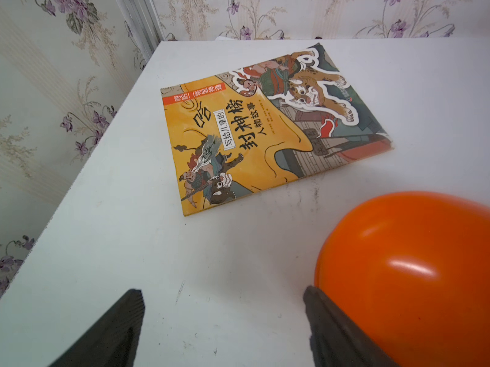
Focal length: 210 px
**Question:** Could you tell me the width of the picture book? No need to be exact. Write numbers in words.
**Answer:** twenty-three centimetres

